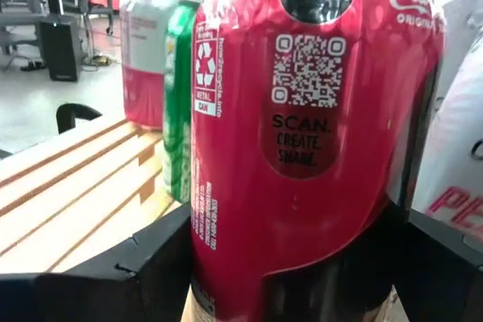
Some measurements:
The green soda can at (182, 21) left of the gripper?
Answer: yep
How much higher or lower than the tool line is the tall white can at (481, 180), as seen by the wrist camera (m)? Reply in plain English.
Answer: Approximately 0.016 m up.
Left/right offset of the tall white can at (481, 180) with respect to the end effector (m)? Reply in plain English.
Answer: Looks like 0.066 m to the right.
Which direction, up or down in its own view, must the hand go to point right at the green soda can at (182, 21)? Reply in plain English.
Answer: It's up.
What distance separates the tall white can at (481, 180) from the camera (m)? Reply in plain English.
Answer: Somewhere near 0.099 m.
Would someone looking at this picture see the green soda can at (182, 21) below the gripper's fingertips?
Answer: Nope.
